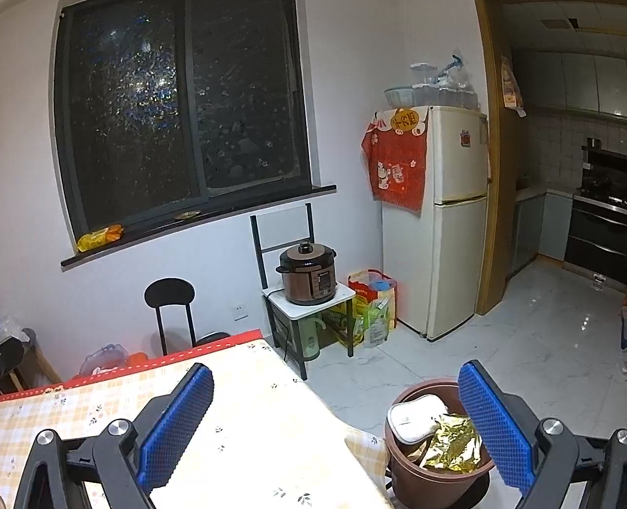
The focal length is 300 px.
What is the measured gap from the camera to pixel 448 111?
1.277 m

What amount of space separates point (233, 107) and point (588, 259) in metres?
3.297

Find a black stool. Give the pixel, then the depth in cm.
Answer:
(170,294), 116.1 cm

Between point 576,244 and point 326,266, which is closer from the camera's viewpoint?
point 326,266

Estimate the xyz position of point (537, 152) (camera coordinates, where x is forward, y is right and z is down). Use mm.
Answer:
(2630, 2513, -1235)

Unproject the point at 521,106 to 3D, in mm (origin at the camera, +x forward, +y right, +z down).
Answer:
(1398, 1265, -957)

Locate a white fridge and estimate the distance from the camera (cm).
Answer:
(439, 225), 146.8 cm

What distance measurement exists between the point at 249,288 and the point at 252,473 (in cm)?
135.0

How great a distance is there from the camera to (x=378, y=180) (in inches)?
70.16

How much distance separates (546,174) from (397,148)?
2.403 metres

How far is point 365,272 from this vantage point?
6.841 ft

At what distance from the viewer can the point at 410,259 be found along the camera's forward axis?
1730 millimetres

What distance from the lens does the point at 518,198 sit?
196.0cm

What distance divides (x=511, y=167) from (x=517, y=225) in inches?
28.60

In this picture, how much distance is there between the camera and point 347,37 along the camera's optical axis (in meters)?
1.569

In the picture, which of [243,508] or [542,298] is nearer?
[243,508]

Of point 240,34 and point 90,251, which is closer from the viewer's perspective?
point 90,251

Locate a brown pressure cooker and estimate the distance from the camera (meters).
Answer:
[308, 273], 1.419 meters

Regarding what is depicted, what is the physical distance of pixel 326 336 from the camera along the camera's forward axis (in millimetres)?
1844

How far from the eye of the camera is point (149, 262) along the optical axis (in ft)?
4.508
